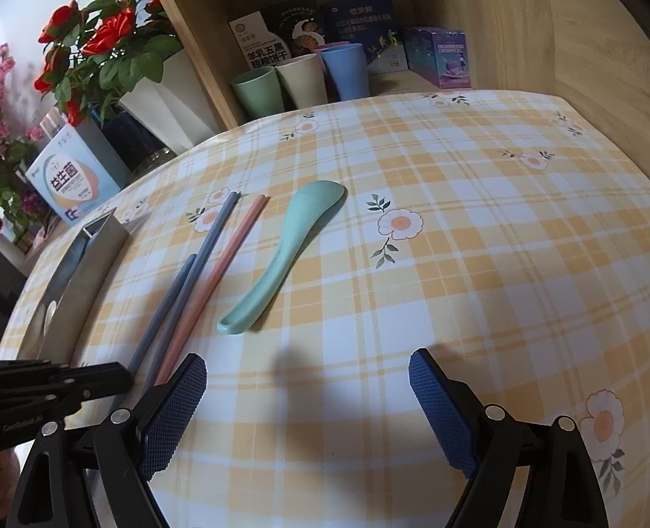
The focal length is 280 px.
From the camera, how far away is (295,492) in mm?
94

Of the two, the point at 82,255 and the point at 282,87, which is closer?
the point at 82,255

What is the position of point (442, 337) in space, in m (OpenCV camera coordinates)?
(0.057, 0.034, 0.125)

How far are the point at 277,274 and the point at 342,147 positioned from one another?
0.168m

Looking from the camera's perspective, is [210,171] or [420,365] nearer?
[420,365]

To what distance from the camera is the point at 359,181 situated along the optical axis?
0.224 metres

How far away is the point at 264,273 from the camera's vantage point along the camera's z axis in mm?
177

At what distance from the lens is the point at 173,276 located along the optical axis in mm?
213

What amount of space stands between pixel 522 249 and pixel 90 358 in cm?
34.9

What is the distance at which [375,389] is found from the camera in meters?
0.118

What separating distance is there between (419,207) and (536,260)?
0.088 meters

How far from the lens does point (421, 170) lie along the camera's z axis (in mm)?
216

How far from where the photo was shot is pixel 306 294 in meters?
0.164

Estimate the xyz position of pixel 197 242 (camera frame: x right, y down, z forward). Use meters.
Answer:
(-0.112, -0.020, 0.233)

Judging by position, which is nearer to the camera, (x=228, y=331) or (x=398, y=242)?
(x=228, y=331)

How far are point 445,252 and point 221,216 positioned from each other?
18.7 centimetres

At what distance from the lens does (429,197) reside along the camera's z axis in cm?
19.3

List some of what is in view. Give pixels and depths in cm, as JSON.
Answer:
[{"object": "green spoon", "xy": [285, 254], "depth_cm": 18.2}]
